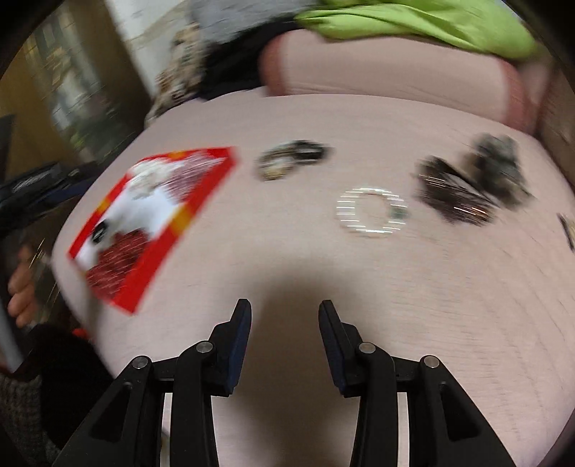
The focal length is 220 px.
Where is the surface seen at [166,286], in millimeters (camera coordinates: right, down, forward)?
(-122, 40, 205)

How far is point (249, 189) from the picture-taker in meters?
0.269

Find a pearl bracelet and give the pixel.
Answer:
[370,212]

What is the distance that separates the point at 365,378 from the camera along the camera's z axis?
6.2 cm

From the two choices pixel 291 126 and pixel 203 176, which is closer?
pixel 203 176

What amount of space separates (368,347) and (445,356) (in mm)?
102

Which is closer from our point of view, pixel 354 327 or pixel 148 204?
pixel 354 327

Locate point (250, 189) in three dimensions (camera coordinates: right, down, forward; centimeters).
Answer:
(-4.2, -7.2, 26.9)

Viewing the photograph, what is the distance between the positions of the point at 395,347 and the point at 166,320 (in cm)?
19.8

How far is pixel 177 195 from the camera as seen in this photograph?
0.882ft

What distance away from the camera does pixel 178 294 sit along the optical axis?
0.645ft

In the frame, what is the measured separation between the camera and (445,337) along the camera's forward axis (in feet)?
0.398

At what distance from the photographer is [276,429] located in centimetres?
11.5

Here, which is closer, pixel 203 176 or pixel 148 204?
pixel 203 176

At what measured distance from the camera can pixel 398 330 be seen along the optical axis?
13.7cm

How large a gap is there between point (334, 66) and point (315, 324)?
1.933 feet

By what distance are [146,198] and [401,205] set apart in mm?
372

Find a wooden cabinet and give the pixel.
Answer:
(36, 93)

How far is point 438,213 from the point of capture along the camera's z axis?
18.5 cm
